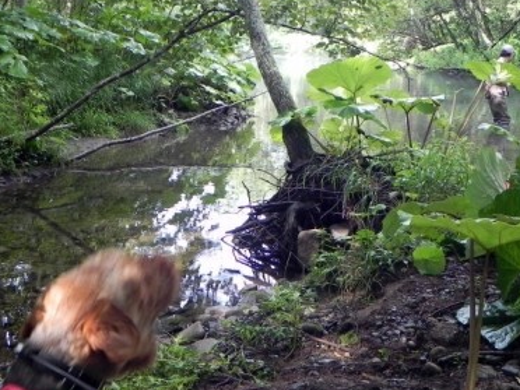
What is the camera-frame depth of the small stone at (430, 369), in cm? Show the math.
Edge pixels: (422, 369), (442, 369)
Physical size across the view ~ 8.2 cm
Apparent size = 442 - 422 = 20 px
Focal length ~ 600 px
Distance from the camera = focal length * physical size / apparent size = 600 * 8.2 / 20 = 246.0 cm
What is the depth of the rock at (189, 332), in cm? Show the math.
Edge pixels: (175, 342), (203, 325)
Physical size across the view ~ 20.1 cm
Apparent size = sqrt((203 - 175)**2 + (342 - 325)**2) = 33 px
Distance from the camera = focal length * physical size / apparent size = 600 * 20.1 / 33 = 365.5 cm
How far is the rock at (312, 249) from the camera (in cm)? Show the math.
Edge pixels: (321, 229), (304, 269)
Physical size across the view ~ 36.1 cm
Apparent size = sqrt((321 - 304)**2 + (269 - 229)**2) = 43 px
Distance from the camera = focal length * physical size / apparent size = 600 * 36.1 / 43 = 503.7 cm
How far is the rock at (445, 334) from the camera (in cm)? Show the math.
Edge pixels: (428, 331), (459, 331)
Physical size across the view ~ 14.3 cm
Apparent size = 459 - 428 = 31 px
Distance from the camera = focal length * physical size / apparent size = 600 * 14.3 / 31 = 276.8 cm
